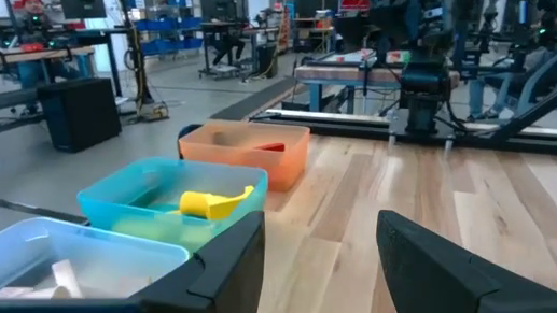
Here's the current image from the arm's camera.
**Does the translucent orange plastic bin located at (209, 147) appear on the right-hand side relative to the gripper?**
No

**Quick check: fingertips to the translucent orange plastic bin located at (209, 147), along the approach axis, how far? [meters] Number only.**
0.396

